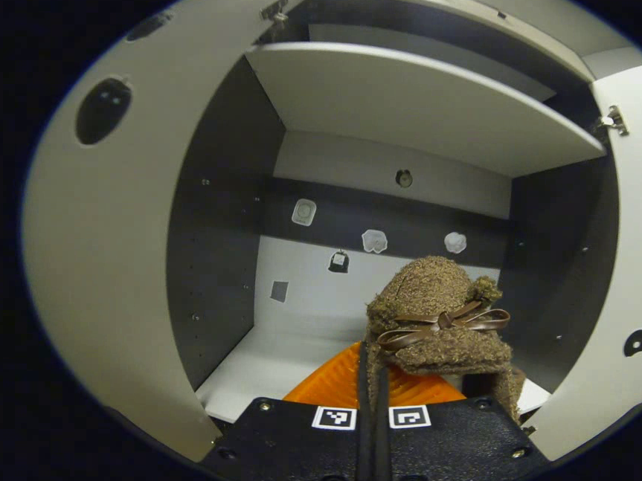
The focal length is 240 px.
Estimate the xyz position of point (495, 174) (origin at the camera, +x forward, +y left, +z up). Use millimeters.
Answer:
(361, -340, 152)

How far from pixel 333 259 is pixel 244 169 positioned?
0.724 ft

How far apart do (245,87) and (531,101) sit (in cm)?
32.4

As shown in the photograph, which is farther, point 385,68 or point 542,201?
point 542,201

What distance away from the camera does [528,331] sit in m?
0.254

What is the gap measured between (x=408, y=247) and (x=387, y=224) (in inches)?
2.36

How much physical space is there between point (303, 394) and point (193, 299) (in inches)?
7.15

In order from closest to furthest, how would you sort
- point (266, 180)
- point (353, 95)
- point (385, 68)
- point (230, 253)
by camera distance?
1. point (385, 68)
2. point (353, 95)
3. point (230, 253)
4. point (266, 180)

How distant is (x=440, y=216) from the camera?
38.1cm

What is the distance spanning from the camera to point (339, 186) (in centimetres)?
38.8

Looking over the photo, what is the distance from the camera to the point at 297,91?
10.21 inches

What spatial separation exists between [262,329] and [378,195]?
360 millimetres

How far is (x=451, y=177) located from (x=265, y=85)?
1.171 feet

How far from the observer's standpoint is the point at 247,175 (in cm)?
30.0

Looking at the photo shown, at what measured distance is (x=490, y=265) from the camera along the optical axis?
383 millimetres

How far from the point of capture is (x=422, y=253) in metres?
0.392

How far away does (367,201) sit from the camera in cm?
38.7

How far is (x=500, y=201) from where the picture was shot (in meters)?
0.367

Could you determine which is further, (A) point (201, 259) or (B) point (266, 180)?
(B) point (266, 180)

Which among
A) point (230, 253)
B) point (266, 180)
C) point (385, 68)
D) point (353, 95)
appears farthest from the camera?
point (266, 180)

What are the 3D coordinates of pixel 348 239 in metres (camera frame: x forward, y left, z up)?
(0.398, -0.046, 0.003)

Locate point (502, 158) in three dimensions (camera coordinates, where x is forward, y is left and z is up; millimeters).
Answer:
(297, -304, 163)
